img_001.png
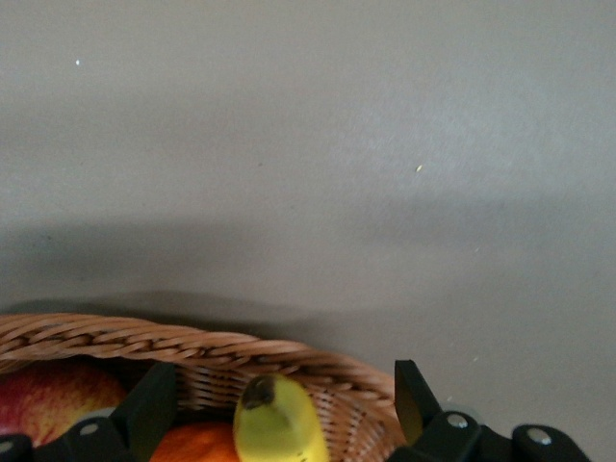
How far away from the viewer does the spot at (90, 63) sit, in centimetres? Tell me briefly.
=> Somewhere near 21.2 centimeters.
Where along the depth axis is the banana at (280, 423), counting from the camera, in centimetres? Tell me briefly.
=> Looks like 14.2 centimeters.
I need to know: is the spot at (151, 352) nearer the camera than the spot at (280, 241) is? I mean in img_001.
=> Yep.
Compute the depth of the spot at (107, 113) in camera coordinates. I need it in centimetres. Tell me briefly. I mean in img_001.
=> Maybe 21.5 centimeters.
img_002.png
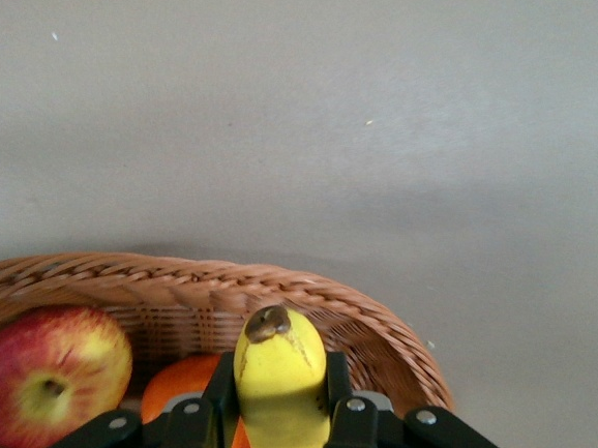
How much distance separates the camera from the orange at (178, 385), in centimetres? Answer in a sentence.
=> The orange at (178, 385) sits about 21.9 centimeters away.
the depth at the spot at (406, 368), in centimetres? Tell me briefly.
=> Estimated at 23.8 centimeters.
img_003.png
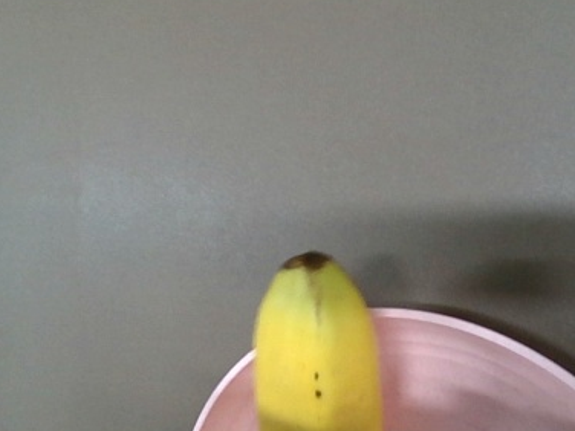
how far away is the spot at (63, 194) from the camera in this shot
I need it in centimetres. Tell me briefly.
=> Depth: 32.5 centimeters.
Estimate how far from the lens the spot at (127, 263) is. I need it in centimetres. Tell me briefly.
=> 29.8 centimeters from the camera.
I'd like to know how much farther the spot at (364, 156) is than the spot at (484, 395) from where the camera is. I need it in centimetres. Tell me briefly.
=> 4.0 centimeters behind.
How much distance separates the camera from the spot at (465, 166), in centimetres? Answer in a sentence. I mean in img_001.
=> I'd say 23.7 centimeters.
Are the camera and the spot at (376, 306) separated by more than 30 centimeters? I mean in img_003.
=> Nope.
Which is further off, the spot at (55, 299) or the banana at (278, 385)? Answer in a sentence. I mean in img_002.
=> The spot at (55, 299) is the more distant one.
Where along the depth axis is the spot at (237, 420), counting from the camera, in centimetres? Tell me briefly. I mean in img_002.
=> 14.5 centimeters.
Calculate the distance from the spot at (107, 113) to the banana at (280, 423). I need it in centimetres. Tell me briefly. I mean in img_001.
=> Looks like 19.3 centimeters.
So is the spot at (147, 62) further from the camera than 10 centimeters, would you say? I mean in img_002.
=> Yep.
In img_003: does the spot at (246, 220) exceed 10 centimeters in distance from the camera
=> Yep.
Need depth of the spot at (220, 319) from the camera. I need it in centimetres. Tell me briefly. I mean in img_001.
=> Around 23.3 centimeters.
